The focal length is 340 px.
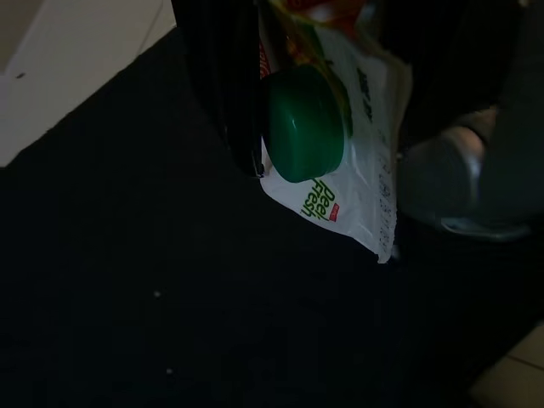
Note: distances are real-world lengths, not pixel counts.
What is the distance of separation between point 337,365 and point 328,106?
1.764 ft

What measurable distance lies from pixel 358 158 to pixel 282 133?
0.063 feet

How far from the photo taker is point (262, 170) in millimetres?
109

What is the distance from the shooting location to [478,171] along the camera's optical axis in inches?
9.37

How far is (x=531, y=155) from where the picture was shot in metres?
0.20

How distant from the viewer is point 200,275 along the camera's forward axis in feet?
2.02

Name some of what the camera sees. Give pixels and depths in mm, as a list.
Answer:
- green cap (304,124): 76 mm
- carton (357,144): 78 mm

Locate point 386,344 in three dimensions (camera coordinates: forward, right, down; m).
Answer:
(0.525, 0.176, 0.214)

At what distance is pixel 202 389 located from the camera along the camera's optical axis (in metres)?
0.57

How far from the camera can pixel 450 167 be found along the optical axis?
0.27 meters

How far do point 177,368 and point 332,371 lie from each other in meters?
0.27

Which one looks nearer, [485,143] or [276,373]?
[485,143]

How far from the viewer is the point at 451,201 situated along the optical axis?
0.872ft

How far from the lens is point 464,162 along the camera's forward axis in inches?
9.96

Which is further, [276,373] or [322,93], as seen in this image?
[276,373]

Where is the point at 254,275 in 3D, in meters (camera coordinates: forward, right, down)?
(0.593, -0.032, 0.119)

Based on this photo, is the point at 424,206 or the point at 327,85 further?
the point at 424,206

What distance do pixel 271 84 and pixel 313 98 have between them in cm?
1.0
